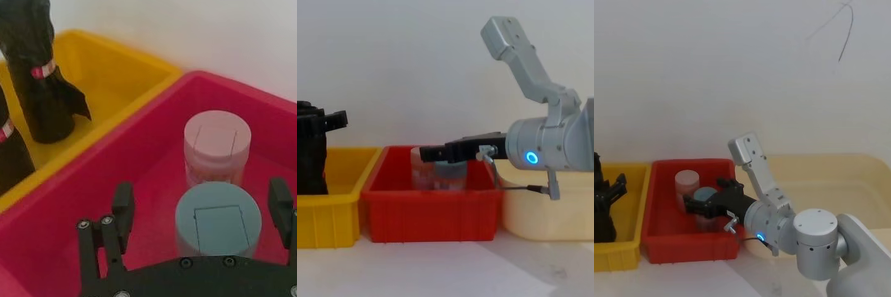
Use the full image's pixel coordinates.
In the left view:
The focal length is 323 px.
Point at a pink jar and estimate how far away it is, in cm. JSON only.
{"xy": [217, 145], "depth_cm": 22.6}
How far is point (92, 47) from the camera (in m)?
0.379
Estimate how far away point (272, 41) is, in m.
0.274
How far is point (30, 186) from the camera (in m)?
0.212
